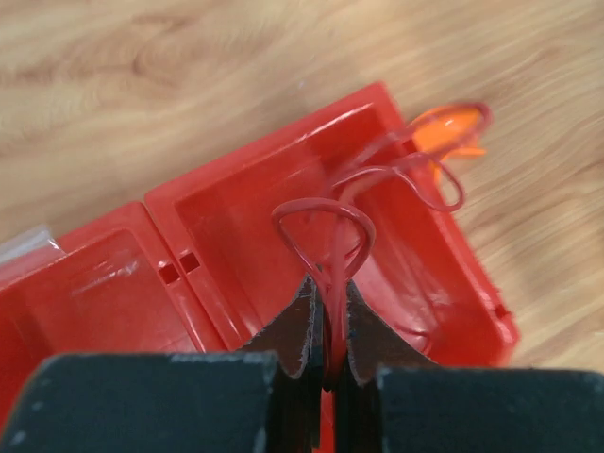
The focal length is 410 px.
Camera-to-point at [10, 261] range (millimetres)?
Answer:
roughly 171 millimetres
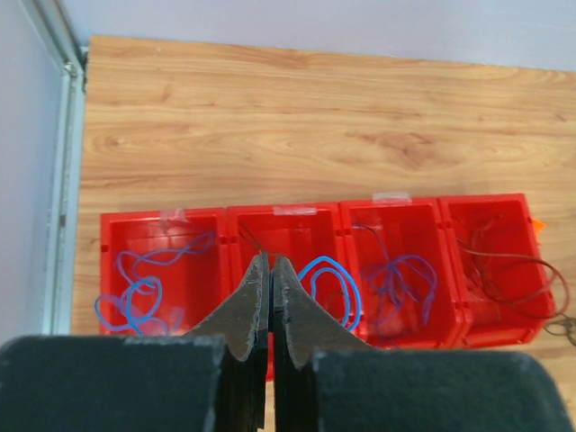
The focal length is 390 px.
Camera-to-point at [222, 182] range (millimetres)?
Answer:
roughly 483 millimetres
